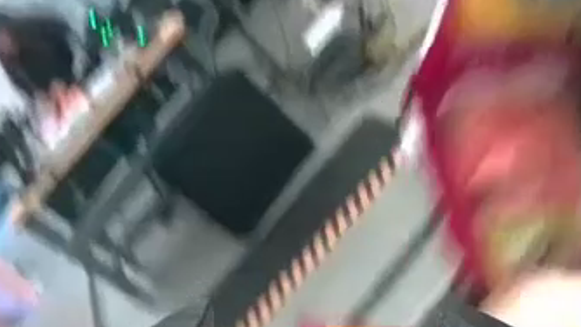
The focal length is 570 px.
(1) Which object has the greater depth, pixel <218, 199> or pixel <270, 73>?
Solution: pixel <270, 73>
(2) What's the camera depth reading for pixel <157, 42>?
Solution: 2.7 m
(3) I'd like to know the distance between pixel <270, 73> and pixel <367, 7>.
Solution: 0.7 m
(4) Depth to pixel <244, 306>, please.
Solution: 2.3 m
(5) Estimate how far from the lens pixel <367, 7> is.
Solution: 3.4 m
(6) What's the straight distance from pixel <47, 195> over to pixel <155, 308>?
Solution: 0.8 m
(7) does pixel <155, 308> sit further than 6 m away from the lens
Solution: no
